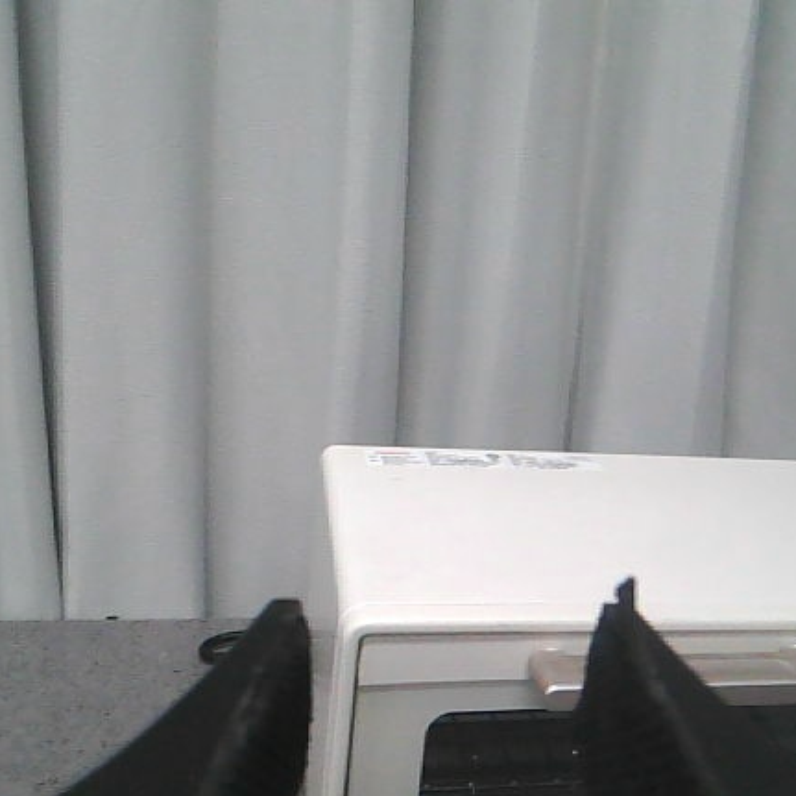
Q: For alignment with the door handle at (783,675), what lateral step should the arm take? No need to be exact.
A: right: 14 cm
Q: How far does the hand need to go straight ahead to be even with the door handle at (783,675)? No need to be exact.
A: roughly 23 cm
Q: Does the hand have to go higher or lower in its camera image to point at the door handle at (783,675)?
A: down
